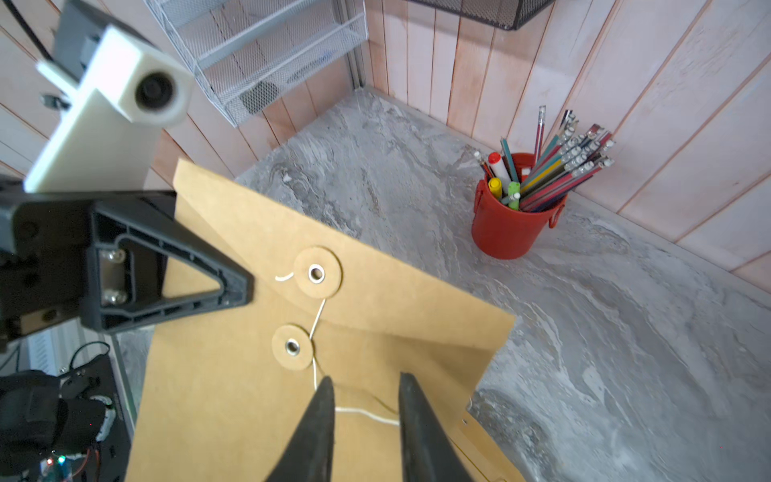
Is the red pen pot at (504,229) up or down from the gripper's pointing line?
Down.
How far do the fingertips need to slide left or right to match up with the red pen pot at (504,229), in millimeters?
Right: 178 millimeters.
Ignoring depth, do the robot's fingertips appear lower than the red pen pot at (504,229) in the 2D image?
Yes.
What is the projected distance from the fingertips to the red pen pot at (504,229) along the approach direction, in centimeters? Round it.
27 centimeters.
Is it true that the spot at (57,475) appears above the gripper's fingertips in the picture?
No.
